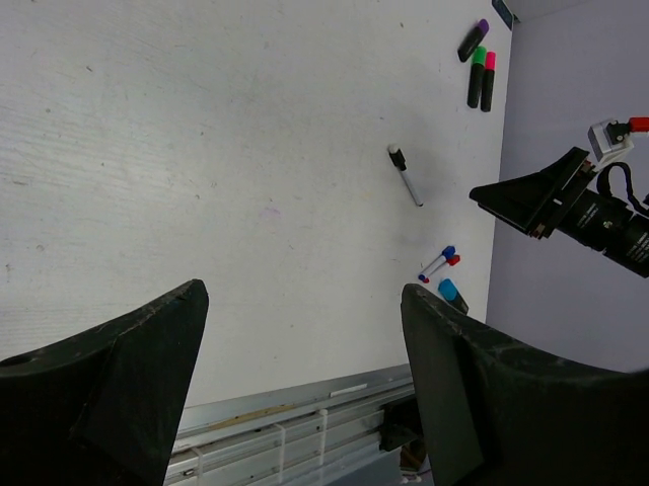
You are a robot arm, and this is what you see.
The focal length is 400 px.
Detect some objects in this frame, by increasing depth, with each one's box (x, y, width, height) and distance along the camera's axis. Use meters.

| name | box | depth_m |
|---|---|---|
| black whiteboard marker | [388, 145, 35, 62] | 0.544 |
| purple highlighter | [457, 19, 33, 44] | 0.673 |
| green highlighter | [467, 47, 20, 61] | 0.703 |
| pink highlighter | [481, 52, 15, 60] | 0.731 |

